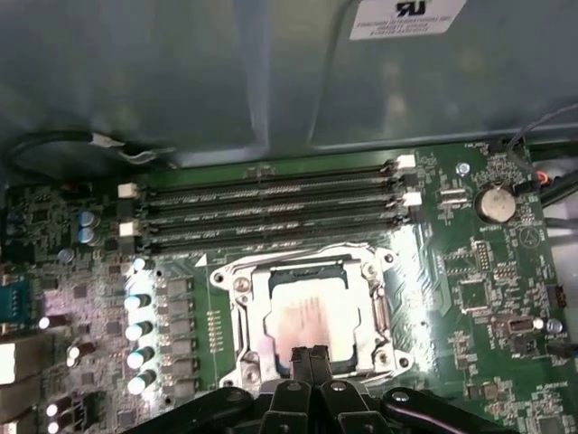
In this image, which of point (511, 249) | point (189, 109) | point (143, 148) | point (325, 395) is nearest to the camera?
point (325, 395)

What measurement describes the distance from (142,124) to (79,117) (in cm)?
2.4

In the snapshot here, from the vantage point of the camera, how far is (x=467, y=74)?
13.7cm

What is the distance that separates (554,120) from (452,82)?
10.3cm

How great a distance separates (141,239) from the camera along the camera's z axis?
0.609 feet

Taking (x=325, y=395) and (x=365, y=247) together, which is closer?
(x=325, y=395)

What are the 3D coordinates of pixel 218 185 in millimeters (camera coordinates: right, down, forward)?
(-39, -20, 203)

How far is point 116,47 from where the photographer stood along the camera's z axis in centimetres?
10.3

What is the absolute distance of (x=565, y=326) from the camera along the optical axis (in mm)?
199

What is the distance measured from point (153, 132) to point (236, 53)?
0.07 meters

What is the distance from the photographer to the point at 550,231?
0.739ft

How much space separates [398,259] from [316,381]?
100 mm

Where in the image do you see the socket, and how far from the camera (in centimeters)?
[237, 312], 19.2 centimeters

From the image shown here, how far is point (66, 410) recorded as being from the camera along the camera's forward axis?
178mm

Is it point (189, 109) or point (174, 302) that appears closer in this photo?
point (189, 109)

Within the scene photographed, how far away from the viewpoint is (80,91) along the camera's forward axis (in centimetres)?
12.4

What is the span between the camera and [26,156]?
0.510ft

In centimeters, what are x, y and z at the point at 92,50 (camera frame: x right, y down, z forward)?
(-5.7, -5.0, 10.3)
